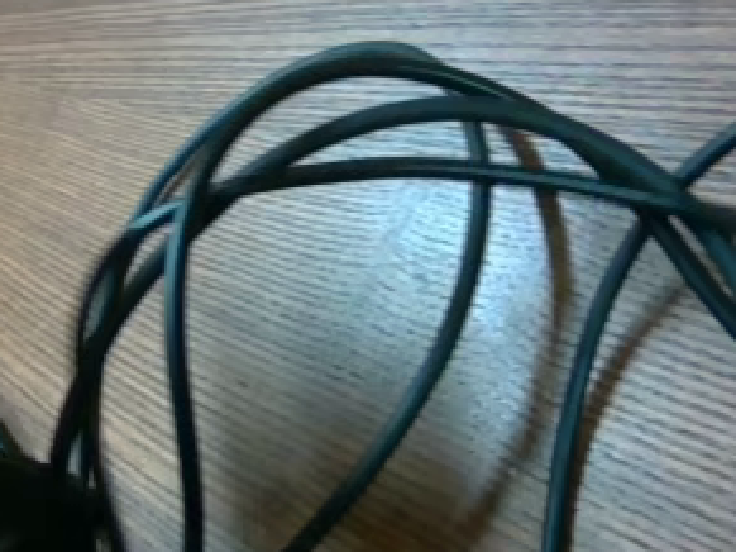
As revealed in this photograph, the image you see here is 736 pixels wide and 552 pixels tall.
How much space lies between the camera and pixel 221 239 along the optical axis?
218 mm

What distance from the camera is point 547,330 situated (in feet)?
0.53

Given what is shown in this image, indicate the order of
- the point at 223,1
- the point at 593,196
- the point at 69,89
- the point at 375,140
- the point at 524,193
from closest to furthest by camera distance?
the point at 593,196
the point at 524,193
the point at 375,140
the point at 223,1
the point at 69,89

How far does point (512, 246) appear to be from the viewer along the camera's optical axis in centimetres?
17.0

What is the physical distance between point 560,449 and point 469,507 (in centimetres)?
2.1

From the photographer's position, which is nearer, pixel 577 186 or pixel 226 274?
pixel 577 186

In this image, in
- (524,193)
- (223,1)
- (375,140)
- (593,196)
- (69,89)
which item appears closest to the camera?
(593,196)

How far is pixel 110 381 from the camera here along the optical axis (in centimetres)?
22.6

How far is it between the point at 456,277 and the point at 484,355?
0.061ft

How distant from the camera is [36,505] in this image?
0.411 ft

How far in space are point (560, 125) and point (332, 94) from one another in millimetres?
73

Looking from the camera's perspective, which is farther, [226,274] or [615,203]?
[226,274]

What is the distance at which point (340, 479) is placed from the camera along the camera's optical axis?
0.17 metres

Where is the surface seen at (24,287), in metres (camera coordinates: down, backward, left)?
(0.004, -0.266, 0.116)

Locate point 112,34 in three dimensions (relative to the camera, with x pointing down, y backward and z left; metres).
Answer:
(-0.083, -0.281, 0.088)

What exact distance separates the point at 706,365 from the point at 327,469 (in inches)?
3.05

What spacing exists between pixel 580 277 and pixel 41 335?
171mm

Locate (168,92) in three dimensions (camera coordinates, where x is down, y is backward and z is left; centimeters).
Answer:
(-5.6, -25.2, 6.2)

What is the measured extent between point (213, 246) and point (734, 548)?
0.14 meters

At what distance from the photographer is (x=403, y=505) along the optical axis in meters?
0.16

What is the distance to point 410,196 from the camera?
18.8cm

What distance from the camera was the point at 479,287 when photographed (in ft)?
0.56
